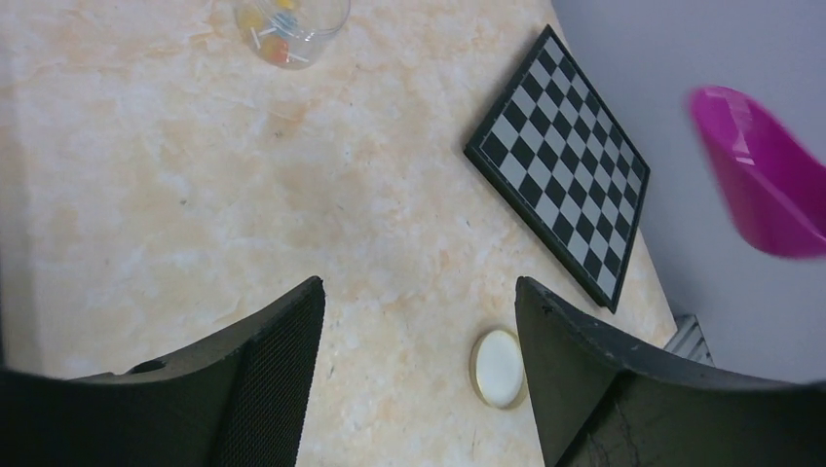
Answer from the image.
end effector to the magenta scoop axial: 8 cm
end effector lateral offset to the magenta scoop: Right by 18 cm
